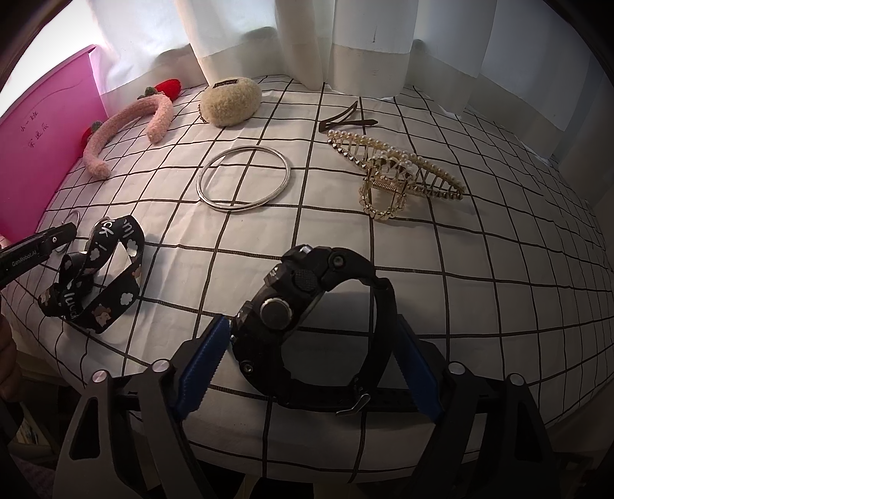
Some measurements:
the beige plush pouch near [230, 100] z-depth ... 178 millimetres
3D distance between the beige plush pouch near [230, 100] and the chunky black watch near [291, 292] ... 208 millimetres
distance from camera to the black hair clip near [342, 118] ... 211 millimetres
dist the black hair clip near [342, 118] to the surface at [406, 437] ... 270 millimetres
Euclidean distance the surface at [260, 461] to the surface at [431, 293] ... 134 millimetres
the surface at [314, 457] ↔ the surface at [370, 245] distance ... 124 millimetres
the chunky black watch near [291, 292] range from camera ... 71 millimetres
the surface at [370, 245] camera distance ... 140 millimetres
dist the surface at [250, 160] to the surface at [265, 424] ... 184 millimetres
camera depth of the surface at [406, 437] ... 89 millimetres
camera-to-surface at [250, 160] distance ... 177 millimetres
